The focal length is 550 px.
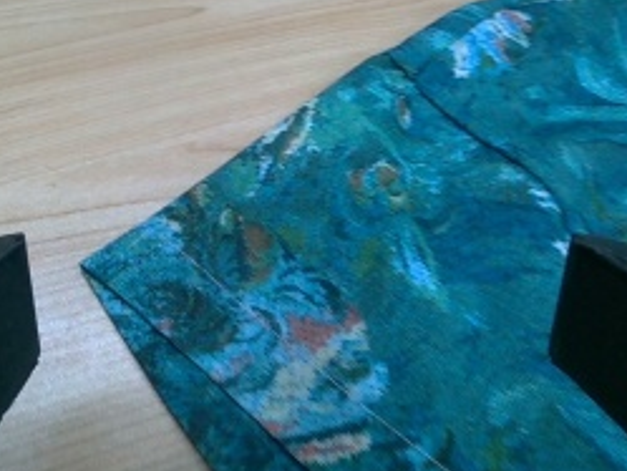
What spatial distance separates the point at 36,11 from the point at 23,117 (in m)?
0.046

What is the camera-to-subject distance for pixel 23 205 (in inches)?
5.20

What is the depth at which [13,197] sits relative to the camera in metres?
0.132

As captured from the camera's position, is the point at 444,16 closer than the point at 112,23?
No

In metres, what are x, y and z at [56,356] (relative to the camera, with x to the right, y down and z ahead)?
(-0.057, 0.027, 0.116)

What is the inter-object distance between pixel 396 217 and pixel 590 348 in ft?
0.234

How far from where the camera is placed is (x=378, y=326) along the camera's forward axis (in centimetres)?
13.7

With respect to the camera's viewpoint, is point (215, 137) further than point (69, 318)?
Yes

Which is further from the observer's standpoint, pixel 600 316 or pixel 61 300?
pixel 61 300

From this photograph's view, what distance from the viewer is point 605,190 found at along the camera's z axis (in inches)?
6.92

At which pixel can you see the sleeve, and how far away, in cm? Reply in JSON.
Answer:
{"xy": [273, 338], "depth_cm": 13.0}

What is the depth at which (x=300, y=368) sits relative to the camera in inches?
4.99

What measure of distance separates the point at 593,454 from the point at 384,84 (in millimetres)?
112

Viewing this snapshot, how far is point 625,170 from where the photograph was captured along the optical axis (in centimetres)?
18.4

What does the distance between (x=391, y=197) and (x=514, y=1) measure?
100 mm

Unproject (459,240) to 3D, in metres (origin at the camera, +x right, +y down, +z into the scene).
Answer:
(0.038, 0.001, 0.152)

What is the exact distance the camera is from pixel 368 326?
13.7 cm

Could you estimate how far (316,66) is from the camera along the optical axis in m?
0.183
